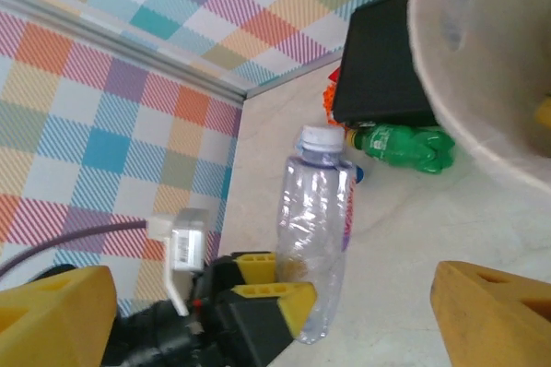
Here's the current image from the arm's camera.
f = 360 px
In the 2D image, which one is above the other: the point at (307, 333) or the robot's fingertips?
the robot's fingertips

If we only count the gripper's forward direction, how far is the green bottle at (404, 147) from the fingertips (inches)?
14.1

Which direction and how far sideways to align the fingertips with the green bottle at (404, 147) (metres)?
right: 0.179

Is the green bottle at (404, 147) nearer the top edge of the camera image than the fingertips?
yes

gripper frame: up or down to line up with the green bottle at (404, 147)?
down

